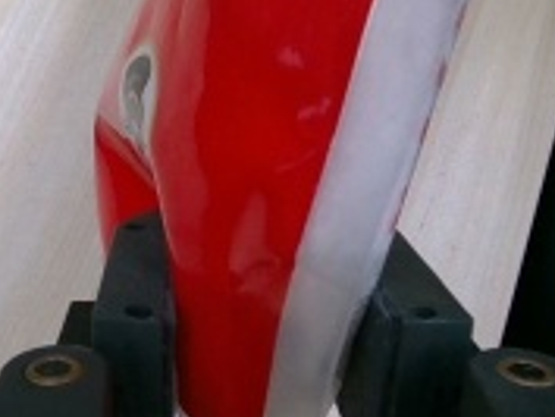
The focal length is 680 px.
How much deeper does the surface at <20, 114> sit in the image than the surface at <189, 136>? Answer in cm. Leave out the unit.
16.0
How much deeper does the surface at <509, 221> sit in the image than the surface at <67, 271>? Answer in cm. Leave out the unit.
3.7
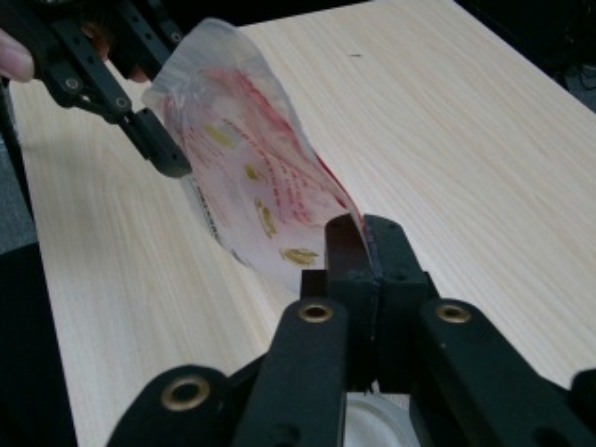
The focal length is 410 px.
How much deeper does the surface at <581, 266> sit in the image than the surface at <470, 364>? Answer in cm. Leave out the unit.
29.1
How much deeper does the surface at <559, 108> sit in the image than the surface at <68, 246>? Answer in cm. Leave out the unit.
12.7
